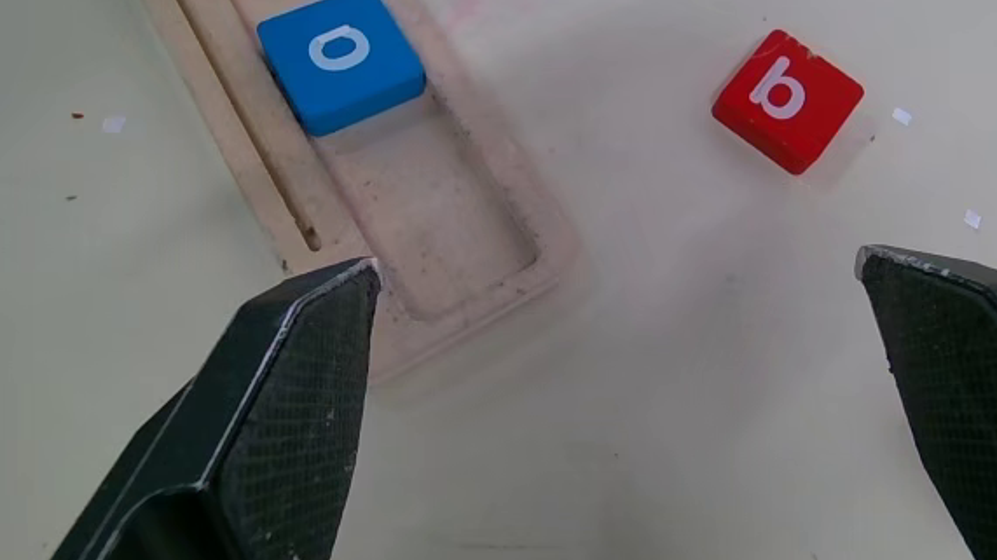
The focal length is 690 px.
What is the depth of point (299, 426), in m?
0.07
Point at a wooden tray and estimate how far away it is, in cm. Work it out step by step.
Pixel: (425, 187)
Opposite edges: (214, 132), (421, 6)
Size in pixels = √((421 − 214)² + (132 − 6)²) = 242 px
Physical size ≈ 6.4 cm
Depth = focal length × physical size / size in pixels = 690 × 6.4 / 242 = 18.2 cm
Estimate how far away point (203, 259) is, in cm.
15.3
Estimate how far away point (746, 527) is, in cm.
14.6
